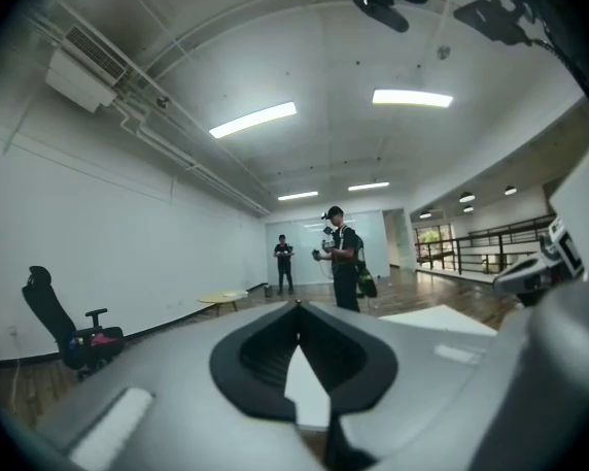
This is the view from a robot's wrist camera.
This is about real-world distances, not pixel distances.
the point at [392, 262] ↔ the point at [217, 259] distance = 5.6 m
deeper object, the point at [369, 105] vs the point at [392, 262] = the point at [392, 262]
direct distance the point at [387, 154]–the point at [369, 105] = 1.8 m
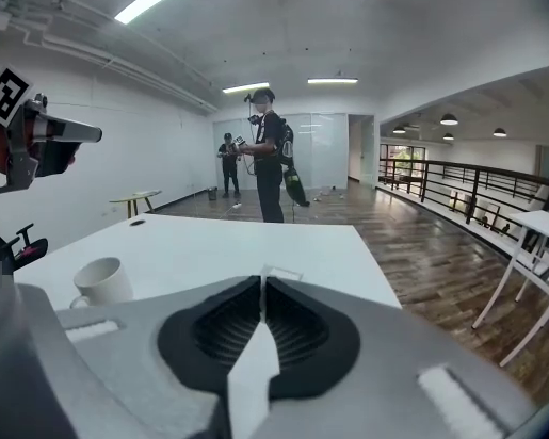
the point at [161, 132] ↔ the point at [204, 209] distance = 1.9 m
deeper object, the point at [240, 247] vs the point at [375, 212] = the point at [375, 212]
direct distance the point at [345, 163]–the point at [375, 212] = 2.2 m
